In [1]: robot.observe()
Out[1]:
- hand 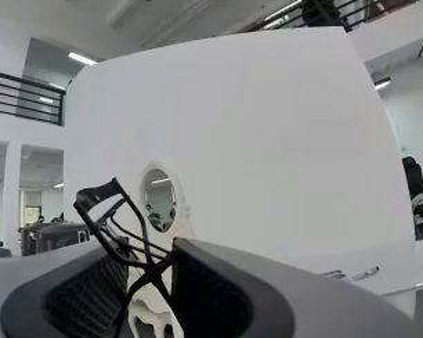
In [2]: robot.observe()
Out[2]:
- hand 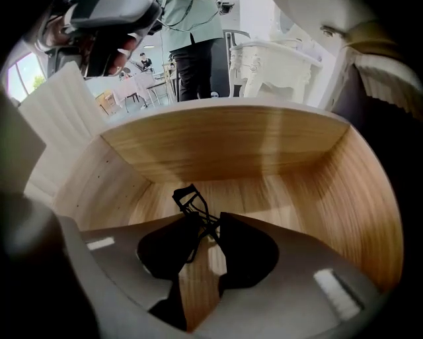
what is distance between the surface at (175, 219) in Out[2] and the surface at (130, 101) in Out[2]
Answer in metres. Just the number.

3.18

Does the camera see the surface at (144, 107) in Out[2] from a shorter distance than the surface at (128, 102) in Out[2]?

Yep.

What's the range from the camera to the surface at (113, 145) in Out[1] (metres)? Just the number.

2.18

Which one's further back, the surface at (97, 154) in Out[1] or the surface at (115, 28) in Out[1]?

surface at (115, 28) in Out[1]

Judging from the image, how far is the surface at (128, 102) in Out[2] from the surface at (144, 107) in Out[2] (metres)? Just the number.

0.98

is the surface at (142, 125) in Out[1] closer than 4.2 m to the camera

Yep.

